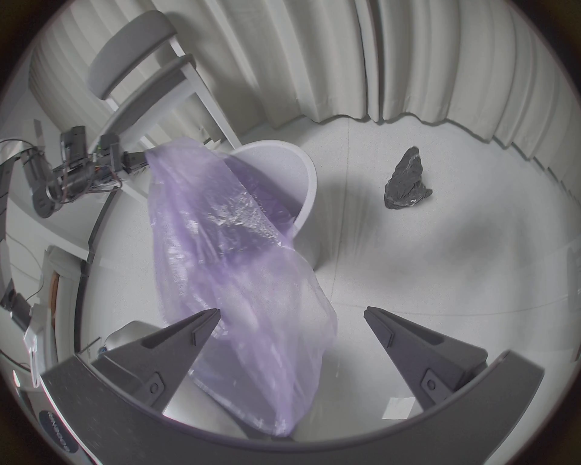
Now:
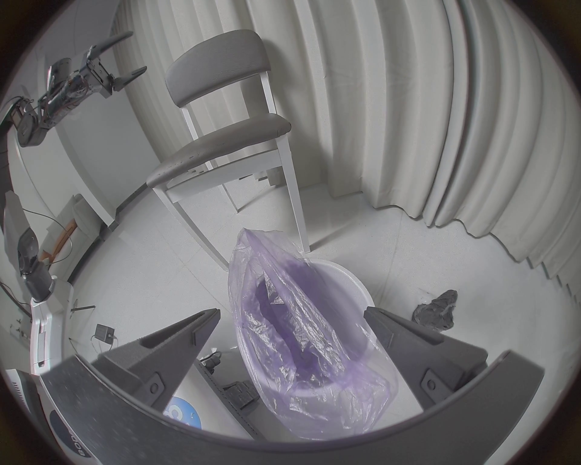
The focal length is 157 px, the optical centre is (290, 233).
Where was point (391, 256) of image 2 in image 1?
[345, 155]
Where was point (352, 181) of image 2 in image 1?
[289, 106]
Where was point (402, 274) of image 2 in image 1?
[361, 167]
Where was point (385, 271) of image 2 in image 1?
[342, 169]
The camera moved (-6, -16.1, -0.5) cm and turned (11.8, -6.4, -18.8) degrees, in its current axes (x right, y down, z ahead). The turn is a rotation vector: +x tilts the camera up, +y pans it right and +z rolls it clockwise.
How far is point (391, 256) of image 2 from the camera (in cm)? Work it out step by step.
Match in image 1: (345, 155)
Lens distortion: too large to triangulate
Estimated depth ≈ 49.5 cm
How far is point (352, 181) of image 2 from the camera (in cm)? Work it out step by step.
Match in image 1: (289, 106)
Lens distortion: too large to triangulate
Estimated depth ≈ 69.4 cm
